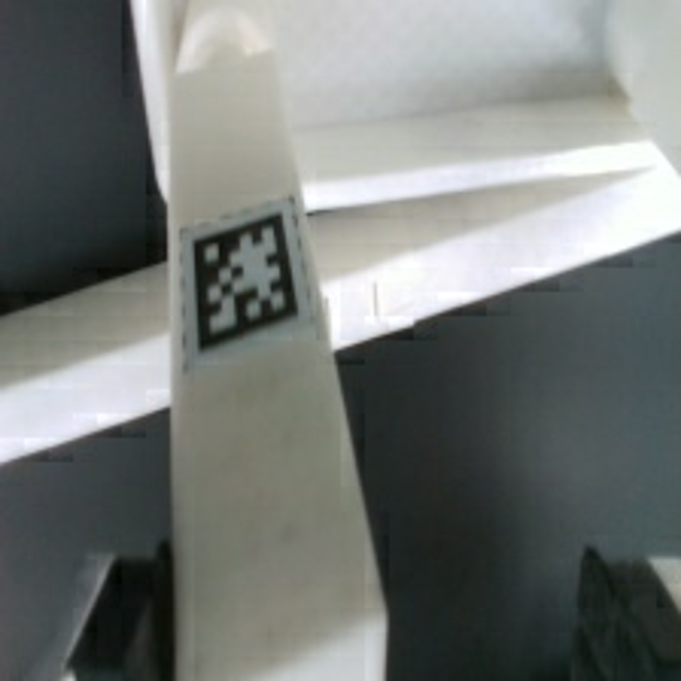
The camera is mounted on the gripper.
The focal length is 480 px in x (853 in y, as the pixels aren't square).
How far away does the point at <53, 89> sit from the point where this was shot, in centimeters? It's about 17.6 cm away.
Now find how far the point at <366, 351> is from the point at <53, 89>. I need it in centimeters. About 14.5 cm, straight-line.
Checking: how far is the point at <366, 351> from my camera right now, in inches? Its depth is about 9.5 in.
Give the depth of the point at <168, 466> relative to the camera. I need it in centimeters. The camera is 25.1 cm from the point at <168, 466>.
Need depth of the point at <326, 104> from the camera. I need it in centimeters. It's about 19.0 cm away.
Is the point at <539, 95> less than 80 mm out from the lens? no
